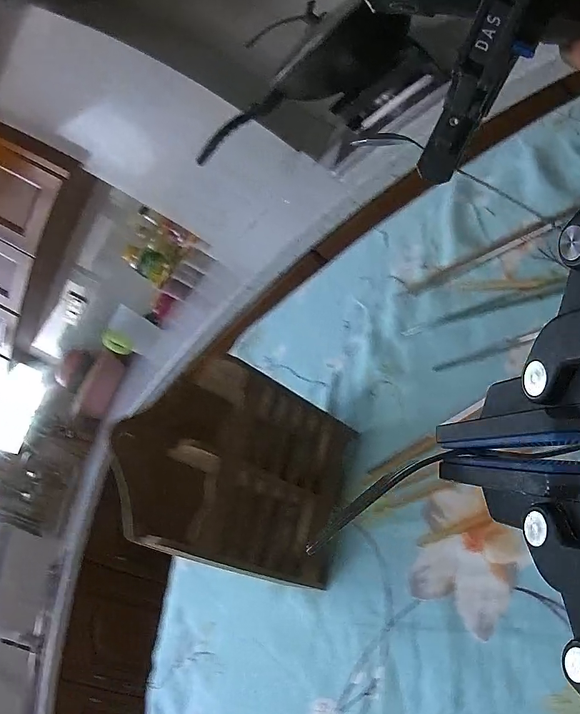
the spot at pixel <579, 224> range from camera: 0.066 meters.
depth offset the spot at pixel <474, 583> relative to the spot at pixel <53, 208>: -0.761 meters.
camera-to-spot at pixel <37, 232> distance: 1.012 meters.
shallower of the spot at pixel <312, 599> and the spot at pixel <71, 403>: The spot at pixel <312, 599>.
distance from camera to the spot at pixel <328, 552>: 0.317 meters.
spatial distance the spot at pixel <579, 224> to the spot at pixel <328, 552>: 0.309 meters.
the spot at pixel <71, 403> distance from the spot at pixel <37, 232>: 0.849 meters.
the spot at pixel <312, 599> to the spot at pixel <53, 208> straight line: 1.083 meters.
